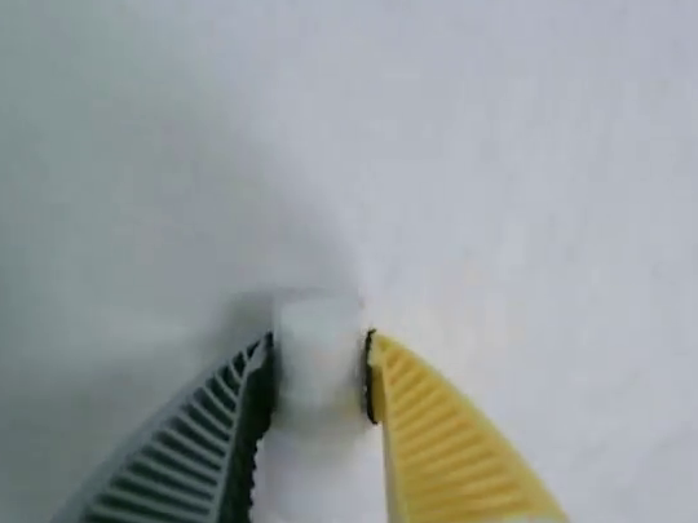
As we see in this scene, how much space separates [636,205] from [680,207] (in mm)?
10

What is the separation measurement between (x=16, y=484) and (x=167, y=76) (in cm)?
11.6

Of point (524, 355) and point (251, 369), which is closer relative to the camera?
point (251, 369)

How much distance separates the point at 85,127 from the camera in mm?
134

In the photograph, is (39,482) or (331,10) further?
(39,482)

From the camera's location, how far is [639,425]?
5.99 inches

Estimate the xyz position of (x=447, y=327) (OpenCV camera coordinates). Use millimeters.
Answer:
(25, 17, 146)

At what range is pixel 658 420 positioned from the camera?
15.2cm

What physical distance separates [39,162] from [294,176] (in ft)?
0.20

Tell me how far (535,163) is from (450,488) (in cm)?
7.9

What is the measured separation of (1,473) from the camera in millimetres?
156

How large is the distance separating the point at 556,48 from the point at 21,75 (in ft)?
0.39

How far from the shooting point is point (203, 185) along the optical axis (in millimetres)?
138

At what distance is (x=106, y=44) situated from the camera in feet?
0.43

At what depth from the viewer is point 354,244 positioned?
14.1 centimetres

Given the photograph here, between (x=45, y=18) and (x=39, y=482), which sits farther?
(x=39, y=482)

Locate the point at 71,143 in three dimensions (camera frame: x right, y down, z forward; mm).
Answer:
(-64, -27, 135)

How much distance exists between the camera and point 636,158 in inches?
5.33

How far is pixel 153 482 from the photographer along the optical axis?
0.284 feet

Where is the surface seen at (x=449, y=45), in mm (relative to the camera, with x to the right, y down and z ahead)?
(22, -48, 130)

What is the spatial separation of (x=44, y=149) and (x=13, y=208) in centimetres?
1.7
